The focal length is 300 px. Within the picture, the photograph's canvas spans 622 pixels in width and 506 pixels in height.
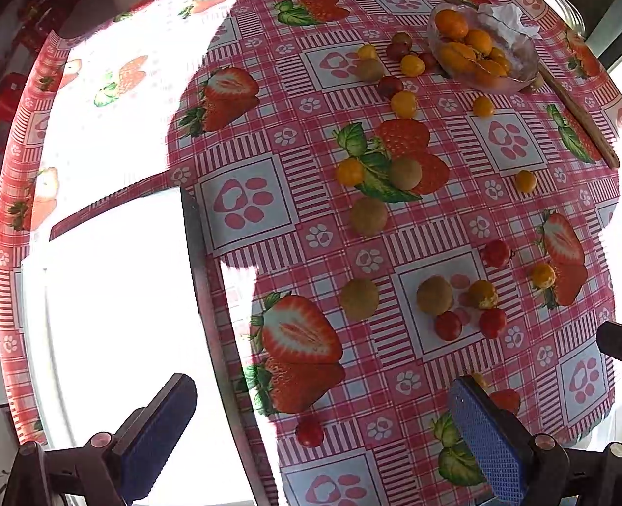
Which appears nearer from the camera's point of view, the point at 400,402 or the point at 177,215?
the point at 400,402

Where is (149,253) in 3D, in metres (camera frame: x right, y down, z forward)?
(-0.134, -0.002, 0.226)

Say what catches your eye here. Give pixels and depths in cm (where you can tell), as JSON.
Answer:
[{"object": "red tomato", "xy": [309, 431], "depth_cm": 18.1}, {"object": "glass bowl", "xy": [485, 49]}, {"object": "strawberry-print tablecloth", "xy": [416, 396], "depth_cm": 19.3}, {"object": "wooden stick", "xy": [579, 115]}]

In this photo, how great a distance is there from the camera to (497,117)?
0.240 m

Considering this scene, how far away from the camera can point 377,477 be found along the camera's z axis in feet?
0.590

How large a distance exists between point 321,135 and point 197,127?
0.116 meters

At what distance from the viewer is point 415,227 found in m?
0.220

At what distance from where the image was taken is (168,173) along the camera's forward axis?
0.246m

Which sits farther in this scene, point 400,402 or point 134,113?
point 134,113

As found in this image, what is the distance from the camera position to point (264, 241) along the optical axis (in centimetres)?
22.5

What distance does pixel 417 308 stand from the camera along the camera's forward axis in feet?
0.680

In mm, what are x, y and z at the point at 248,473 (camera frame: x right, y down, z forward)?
(-44, 145, 161)

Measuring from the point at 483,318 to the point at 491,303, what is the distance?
0.012 m

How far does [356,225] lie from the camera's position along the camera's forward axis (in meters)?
0.213

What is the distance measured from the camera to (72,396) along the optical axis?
0.202 m

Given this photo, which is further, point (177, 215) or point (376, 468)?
point (177, 215)

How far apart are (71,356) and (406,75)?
421mm

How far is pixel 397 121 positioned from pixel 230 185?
0.498ft
